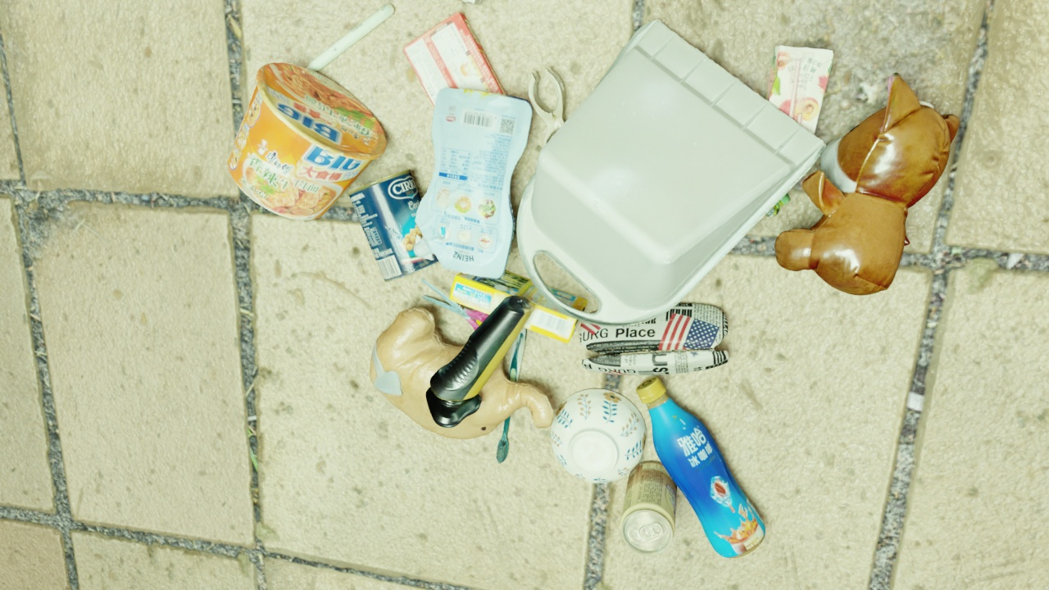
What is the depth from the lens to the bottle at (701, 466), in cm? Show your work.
Edges: (645, 380), (748, 552)
Actual span parallel to the image plane ≈ 22.7 cm
Apparent span = √((748 − 645)² + (552 − 380)²) = 200 px
Focal length ≈ 750 px
Depth = focal length × actual span ÷ apparent span = 750 × 22.7 ÷ 200 = 85.1 cm
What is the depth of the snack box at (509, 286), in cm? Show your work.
Edges: (454, 277), (577, 321)
Actual span parallel to the image plane ≈ 14.5 cm
Apparent span = √((577 − 454)² + (321 − 277)²) = 131 px
Depth = focal length × actual span ÷ apparent span = 750 × 14.5 ÷ 131 = 83.0 cm
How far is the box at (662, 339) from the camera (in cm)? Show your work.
Edges: (582, 344), (727, 329)
Actual span parallel to the image plane ≈ 16.1 cm
Apparent span = √((727 − 582)² + (344 − 329)²) = 146 px
Depth = focal length × actual span ÷ apparent span = 750 × 16.1 ÷ 146 = 82.7 cm
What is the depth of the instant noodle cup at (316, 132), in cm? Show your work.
Edges: (330, 78), (283, 217)
Actual span parallel to the image plane ≈ 16.0 cm
Apparent span = √((330 − 283)² + (217 − 78)²) = 147 px
Depth = focal length × actual span ÷ apparent span = 750 × 16.0 ÷ 147 = 81.6 cm
